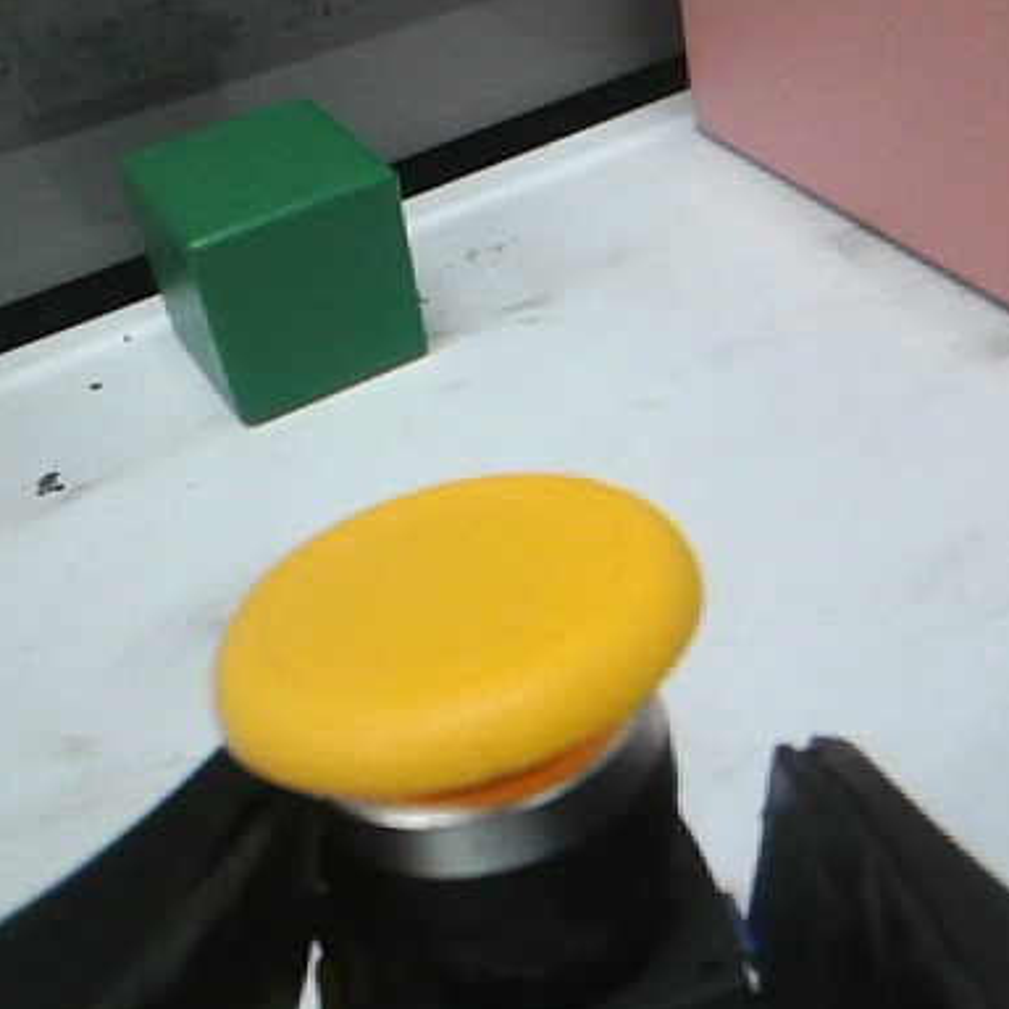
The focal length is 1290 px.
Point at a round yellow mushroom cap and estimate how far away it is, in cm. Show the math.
Position in the image: (450, 642)
Edges: (219, 698), (697, 576)
Size in pixels = sqrt((697 - 219)^2 + (698 - 576)^2) = 493 px
True size ≈ 3.9 cm
Distance = focal length * true size / size in pixels = 1290 * 3.9 / 493 = 10.2 cm
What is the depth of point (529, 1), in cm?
35.6
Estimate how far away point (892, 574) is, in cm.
25.0
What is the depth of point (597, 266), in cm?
34.0
